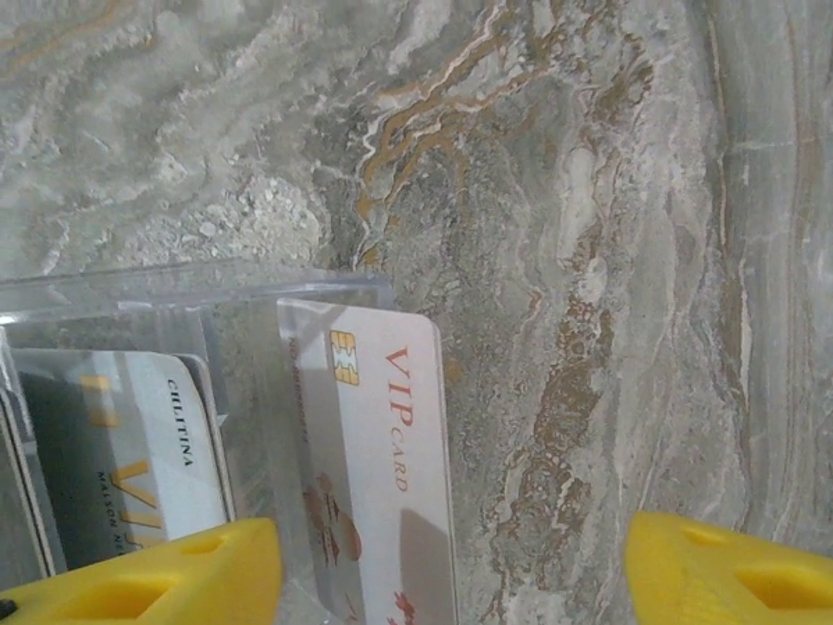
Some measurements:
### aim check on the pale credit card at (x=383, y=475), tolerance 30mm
yes

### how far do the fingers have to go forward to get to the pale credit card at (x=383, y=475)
0.7in

